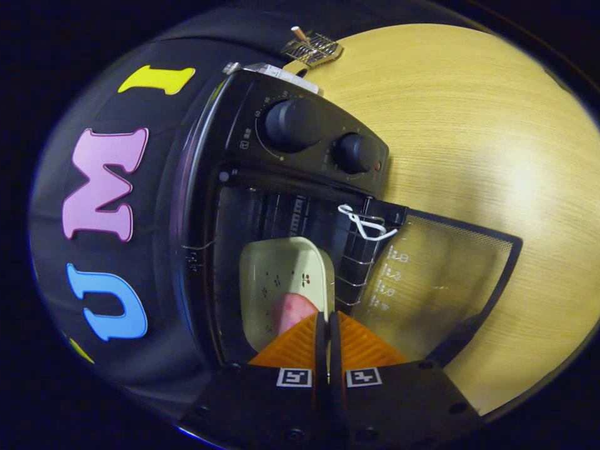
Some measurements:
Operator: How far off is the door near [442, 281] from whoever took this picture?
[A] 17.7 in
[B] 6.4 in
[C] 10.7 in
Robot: B
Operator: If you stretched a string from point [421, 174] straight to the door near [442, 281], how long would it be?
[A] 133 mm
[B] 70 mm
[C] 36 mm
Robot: A
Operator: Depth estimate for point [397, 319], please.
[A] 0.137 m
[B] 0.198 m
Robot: B
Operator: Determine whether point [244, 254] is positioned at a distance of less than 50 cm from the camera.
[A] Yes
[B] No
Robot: A
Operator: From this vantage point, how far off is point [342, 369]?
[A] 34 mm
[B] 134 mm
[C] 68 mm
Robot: C
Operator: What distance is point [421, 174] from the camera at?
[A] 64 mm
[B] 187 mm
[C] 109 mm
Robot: B
